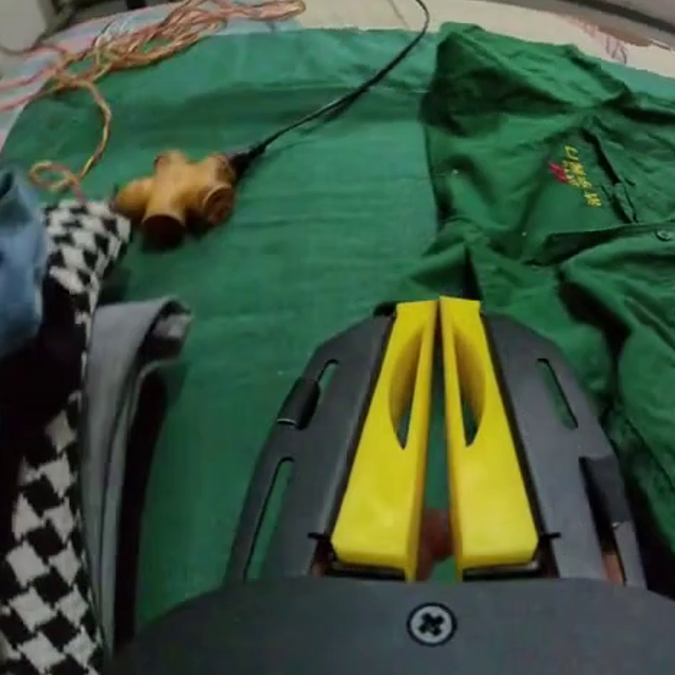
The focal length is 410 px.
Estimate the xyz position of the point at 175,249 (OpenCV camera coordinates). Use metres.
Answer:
(-0.147, -0.075, 0.351)

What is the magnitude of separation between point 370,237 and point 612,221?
0.254 meters

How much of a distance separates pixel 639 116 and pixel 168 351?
64.6 cm

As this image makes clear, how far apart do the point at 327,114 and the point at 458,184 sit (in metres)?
0.188

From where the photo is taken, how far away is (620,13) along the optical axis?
92.1 centimetres

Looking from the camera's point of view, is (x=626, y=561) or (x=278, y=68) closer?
(x=626, y=561)

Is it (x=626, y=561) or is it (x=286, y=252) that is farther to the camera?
(x=286, y=252)

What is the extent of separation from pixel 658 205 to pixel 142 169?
1.946ft

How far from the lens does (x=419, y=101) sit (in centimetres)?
43.2

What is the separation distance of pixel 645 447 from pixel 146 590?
35.9 cm

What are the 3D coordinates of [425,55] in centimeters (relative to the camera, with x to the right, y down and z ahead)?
(9.7, -37.3, 45.1)

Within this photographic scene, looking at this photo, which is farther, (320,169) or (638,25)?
(638,25)

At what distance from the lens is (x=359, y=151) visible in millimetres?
398

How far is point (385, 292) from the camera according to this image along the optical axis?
321 mm

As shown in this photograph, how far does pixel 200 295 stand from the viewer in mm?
330

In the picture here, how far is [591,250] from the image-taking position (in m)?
0.306

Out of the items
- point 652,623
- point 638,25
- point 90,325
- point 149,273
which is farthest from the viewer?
point 638,25

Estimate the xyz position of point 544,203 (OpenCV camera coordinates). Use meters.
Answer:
(0.198, -0.133, 0.347)

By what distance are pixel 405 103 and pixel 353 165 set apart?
129 mm

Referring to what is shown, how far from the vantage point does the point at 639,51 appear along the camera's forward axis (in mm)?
575

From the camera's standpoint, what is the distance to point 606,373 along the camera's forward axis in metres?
0.247

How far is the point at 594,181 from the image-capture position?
36.6cm

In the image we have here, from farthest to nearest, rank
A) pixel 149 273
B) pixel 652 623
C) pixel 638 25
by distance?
pixel 638 25 > pixel 149 273 > pixel 652 623
